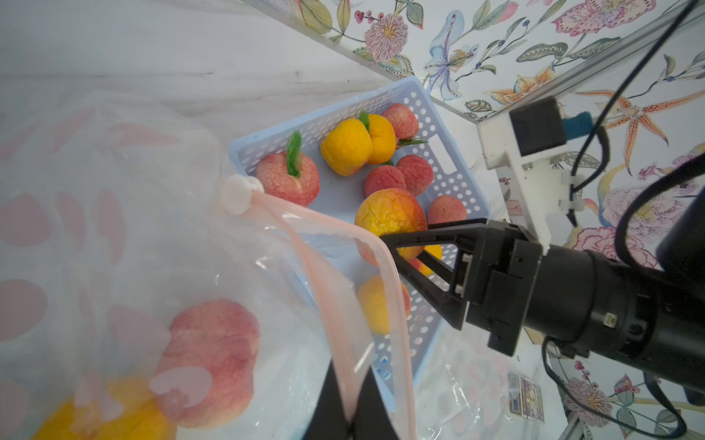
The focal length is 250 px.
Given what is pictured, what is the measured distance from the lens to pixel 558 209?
6.66 inches

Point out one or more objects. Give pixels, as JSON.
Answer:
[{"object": "bag", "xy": [115, 229]}]

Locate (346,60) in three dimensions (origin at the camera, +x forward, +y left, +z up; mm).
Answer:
(425, 5, 248)

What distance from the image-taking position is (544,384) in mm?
529

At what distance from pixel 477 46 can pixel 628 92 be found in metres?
0.358

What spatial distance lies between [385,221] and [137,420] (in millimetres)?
189

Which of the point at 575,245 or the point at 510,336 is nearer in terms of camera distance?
the point at 510,336

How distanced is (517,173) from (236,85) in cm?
30.0

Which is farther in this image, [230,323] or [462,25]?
[462,25]

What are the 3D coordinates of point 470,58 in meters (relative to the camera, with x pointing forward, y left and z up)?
(0.554, -0.271, 0.328)

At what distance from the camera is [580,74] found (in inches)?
23.67

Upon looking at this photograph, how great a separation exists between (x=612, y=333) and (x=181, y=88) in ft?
1.261

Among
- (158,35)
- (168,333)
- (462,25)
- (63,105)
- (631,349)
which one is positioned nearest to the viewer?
(631,349)

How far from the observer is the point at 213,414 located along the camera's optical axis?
5.93 inches

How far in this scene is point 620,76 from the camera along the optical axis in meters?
0.560

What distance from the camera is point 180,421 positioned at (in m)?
0.145

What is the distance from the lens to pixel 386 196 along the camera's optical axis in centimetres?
20.5

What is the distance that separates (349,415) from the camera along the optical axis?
0.063 m
